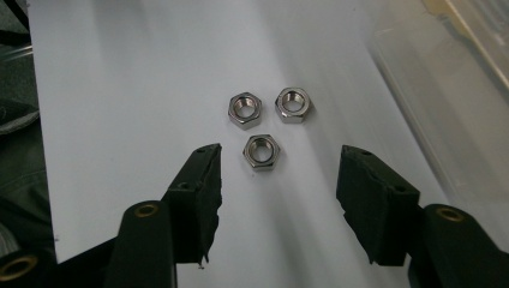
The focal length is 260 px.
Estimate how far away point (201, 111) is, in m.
0.184
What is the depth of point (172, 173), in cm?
17.2
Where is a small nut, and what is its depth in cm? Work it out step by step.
Pixel: (292, 117)
Edge pixels: (276, 105), (311, 105)
Span in pixels = 311 − 276 = 35 px
Real span ≈ 2.2 cm
Depth = focal length × real span / span in pixels = 260 × 2.2 / 35 = 16.3 cm
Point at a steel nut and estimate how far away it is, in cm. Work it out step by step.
Pixel: (258, 141)
Edge pixels: (251, 138), (273, 166)
Span in pixels = √((273 − 251)² + (166 − 138)²) = 36 px
Real span ≈ 2.2 cm
Depth = focal length × real span / span in pixels = 260 × 2.2 / 36 = 15.9 cm
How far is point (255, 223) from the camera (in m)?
0.158
